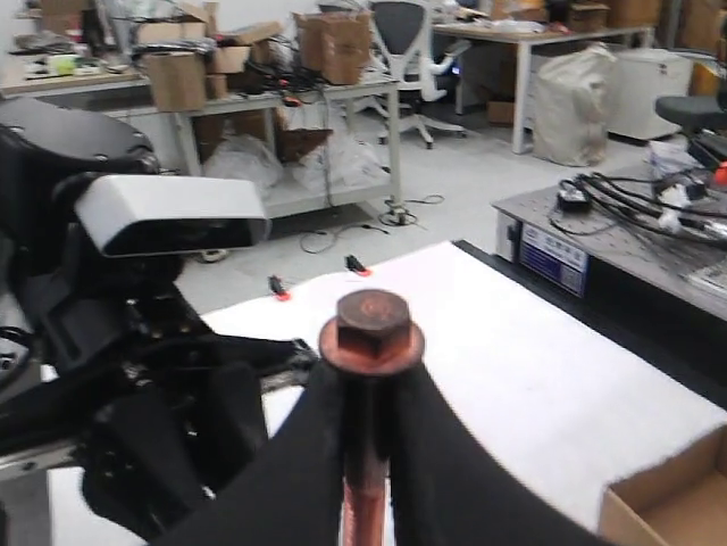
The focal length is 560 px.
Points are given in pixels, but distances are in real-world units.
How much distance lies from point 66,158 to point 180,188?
41 mm

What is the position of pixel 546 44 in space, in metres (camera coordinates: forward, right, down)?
(3.780, 1.212, -1.376)

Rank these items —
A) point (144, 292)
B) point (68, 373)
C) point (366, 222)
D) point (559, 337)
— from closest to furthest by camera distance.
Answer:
point (68, 373) < point (144, 292) < point (559, 337) < point (366, 222)

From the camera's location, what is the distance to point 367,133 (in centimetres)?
401.0

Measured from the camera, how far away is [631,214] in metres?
0.821

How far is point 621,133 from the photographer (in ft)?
12.385

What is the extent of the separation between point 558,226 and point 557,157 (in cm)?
298.8

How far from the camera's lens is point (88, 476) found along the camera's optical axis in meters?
0.181

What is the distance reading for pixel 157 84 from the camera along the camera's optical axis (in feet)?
7.396

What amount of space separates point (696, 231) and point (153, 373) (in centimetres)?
73.5

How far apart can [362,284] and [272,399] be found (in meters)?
0.257

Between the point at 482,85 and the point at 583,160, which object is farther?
the point at 482,85

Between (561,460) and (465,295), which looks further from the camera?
(465,295)

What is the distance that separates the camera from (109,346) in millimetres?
187

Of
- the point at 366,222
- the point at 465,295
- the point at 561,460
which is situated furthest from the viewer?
the point at 366,222

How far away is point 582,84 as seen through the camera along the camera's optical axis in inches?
133.67

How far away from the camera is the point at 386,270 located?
2.756 ft

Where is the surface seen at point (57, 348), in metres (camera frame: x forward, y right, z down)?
(0.197, -0.110, 0.036)

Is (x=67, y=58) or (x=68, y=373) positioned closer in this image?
(x=68, y=373)

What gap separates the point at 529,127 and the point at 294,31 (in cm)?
190.4

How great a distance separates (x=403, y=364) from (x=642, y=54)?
420.0 centimetres

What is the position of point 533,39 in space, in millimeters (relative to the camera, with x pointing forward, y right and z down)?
(3599, 1066, -1348)

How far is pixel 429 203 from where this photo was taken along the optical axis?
3.119m
